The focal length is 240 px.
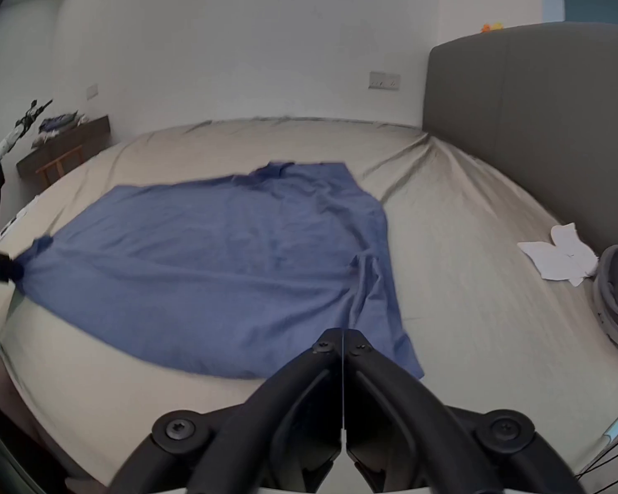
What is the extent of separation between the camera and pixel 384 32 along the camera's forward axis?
34.13 inches

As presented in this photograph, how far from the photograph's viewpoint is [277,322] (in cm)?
21.8

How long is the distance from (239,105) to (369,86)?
0.766 m

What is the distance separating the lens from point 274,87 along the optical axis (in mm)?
1127

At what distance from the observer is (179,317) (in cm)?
22.6

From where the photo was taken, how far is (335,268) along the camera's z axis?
268 mm

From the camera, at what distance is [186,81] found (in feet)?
3.610

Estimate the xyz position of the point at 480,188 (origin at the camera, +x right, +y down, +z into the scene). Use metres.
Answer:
(0.410, -0.139, 0.452)

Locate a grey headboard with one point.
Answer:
(571, 153)

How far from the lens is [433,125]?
98.5 cm

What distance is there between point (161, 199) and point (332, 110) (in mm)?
1100

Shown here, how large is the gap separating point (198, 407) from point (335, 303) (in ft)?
0.532

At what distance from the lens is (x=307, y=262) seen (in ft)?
0.924

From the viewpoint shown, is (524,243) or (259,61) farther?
(259,61)

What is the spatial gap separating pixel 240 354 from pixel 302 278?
10.7cm

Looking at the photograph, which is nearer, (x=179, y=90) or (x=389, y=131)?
(x=389, y=131)

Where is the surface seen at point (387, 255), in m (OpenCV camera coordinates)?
(0.096, 0.011, 0.278)

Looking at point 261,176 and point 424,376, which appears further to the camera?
point 261,176
